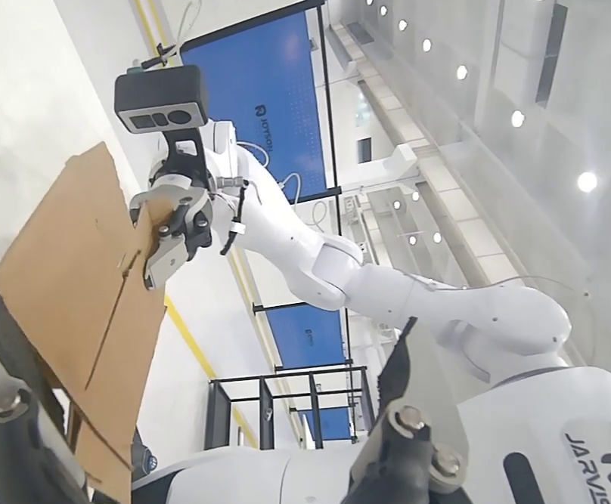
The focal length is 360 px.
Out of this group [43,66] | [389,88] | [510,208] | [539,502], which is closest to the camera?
[539,502]

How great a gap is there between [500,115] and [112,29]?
185.60 inches

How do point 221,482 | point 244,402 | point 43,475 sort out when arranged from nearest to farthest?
point 43,475
point 221,482
point 244,402

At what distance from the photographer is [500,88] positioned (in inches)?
201.18

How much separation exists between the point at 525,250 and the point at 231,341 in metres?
3.887

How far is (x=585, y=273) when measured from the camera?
4405 mm

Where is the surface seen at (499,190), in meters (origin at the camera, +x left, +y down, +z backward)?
(-2.419, -0.761, -5.333)

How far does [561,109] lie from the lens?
4.454 meters

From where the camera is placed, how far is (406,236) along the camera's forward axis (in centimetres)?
633.4

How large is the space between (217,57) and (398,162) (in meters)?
4.007

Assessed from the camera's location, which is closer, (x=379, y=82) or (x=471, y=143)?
(x=471, y=143)

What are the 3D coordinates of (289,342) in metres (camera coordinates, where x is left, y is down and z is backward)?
(0.191, 1.159, -4.654)

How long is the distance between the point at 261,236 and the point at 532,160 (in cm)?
527.3

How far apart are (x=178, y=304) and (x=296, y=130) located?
6.022ft

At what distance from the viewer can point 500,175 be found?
5285 mm

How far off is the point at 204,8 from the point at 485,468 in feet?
10.102

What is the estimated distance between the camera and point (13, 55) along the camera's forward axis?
0.344 metres

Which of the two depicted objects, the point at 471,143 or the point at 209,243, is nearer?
the point at 209,243

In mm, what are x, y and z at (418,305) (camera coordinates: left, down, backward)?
(-161, 79, -566)

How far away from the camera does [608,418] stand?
1.229ft

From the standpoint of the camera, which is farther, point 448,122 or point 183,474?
point 448,122

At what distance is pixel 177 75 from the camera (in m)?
0.263

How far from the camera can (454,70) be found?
570.7 cm
